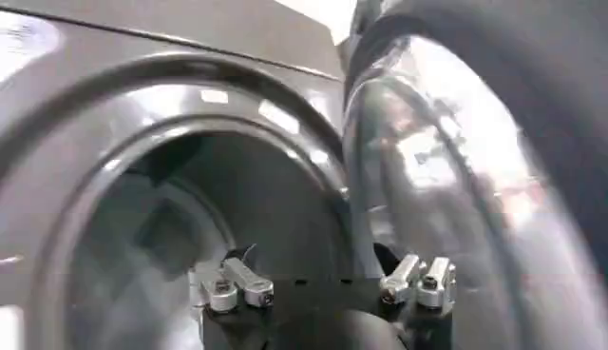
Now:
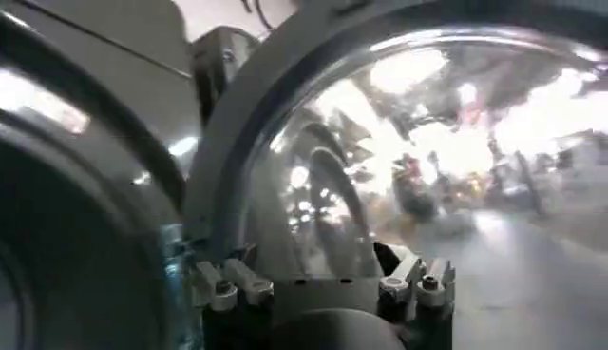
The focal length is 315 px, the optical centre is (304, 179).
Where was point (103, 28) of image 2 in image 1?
[293, 65]
